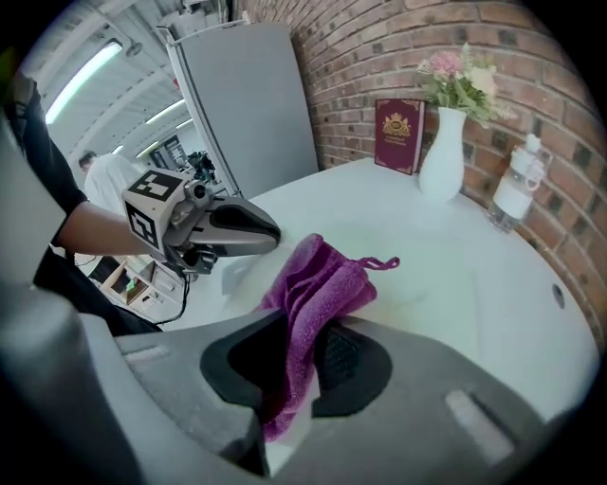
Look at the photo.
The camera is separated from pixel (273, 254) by 26.3 centimeters.
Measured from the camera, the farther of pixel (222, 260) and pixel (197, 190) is pixel (222, 260).
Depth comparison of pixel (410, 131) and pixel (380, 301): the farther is pixel (410, 131).
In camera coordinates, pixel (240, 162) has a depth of 66.0 centimeters.
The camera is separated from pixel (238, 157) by 64.2 centimeters.
